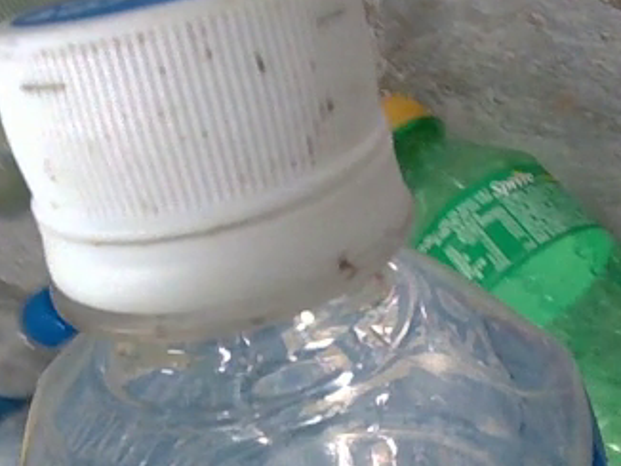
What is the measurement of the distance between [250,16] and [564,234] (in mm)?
176

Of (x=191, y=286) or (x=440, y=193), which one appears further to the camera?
(x=440, y=193)

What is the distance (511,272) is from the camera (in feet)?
0.706

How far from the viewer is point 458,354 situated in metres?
0.070

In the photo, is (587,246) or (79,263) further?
(587,246)

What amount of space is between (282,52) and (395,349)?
0.029 meters

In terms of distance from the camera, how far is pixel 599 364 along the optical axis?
0.661 feet

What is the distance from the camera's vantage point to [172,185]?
63 mm

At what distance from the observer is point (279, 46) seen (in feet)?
0.205

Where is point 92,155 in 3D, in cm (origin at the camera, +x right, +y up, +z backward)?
(-1.8, 0.7, -6.3)

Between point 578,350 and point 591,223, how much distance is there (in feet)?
0.138

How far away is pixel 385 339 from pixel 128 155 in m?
0.029

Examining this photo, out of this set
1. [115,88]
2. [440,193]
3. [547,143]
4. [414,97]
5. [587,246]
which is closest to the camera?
[115,88]

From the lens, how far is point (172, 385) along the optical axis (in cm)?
6.8

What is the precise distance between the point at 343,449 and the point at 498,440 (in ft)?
0.045

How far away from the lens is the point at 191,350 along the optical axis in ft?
0.226

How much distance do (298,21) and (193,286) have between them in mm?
25

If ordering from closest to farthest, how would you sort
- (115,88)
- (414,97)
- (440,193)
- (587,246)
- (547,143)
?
(115,88)
(587,246)
(440,193)
(547,143)
(414,97)

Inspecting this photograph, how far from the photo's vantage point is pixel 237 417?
0.067 metres

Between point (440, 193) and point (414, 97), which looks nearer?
point (440, 193)

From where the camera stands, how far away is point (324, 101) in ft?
0.217

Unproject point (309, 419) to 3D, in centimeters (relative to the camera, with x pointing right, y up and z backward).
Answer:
(0.0, -1.7, -6.8)

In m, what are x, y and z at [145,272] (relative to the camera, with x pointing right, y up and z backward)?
(-0.015, -0.004, -0.067)
